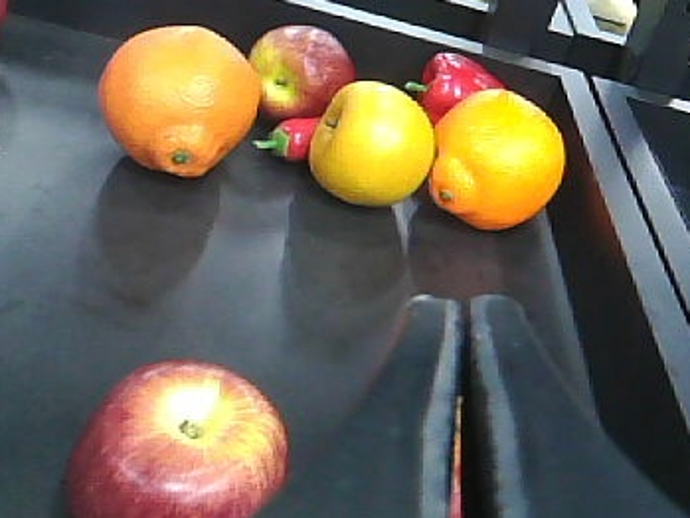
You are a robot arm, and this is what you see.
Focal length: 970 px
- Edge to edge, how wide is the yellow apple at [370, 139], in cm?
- 8.1 cm wide.
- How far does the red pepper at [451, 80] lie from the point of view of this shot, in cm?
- 74.3 cm, roughly.
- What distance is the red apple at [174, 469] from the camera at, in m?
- 0.339 m from the camera.
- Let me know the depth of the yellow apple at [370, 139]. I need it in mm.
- The depth is 623 mm.
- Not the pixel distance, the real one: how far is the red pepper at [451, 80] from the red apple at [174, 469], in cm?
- Roughly 44.4 cm.
